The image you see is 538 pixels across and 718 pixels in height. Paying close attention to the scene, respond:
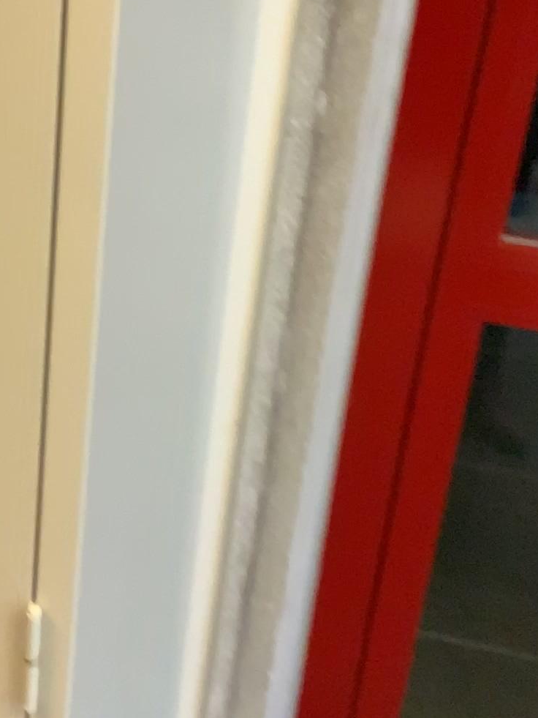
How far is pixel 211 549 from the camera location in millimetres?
1391

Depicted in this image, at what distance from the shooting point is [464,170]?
1.24m

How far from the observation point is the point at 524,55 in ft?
3.87

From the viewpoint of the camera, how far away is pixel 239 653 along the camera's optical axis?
4.87 ft

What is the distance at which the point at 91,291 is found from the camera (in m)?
0.71

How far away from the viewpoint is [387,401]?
1379mm

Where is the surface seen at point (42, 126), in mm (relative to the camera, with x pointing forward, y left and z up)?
(673, 133, 135)

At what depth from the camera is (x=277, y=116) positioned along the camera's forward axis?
118 cm

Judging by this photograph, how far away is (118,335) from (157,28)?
207 mm

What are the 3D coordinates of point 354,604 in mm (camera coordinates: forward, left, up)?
(1488, -103, -299)

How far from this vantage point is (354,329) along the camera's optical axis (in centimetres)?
133

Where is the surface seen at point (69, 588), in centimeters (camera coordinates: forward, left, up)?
(82, 14, -16)

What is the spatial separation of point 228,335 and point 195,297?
11.8 inches

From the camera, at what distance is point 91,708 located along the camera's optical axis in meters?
0.96
